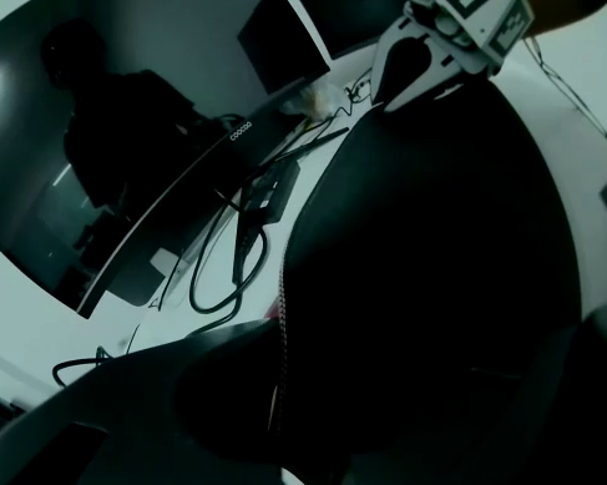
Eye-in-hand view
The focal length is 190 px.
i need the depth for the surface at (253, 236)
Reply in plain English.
Roughly 23.9 cm from the viewpoint.
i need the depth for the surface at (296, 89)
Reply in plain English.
Roughly 28.5 cm from the viewpoint.
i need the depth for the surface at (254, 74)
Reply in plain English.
Roughly 22.2 cm from the viewpoint.
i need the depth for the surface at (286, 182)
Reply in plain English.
Roughly 26.7 cm from the viewpoint.
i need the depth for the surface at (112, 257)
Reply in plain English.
Roughly 14.6 cm from the viewpoint.
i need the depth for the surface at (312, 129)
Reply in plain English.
Roughly 39.7 cm from the viewpoint.
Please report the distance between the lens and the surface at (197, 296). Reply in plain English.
Around 23.1 cm.
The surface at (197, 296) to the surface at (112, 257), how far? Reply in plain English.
~11.8 cm
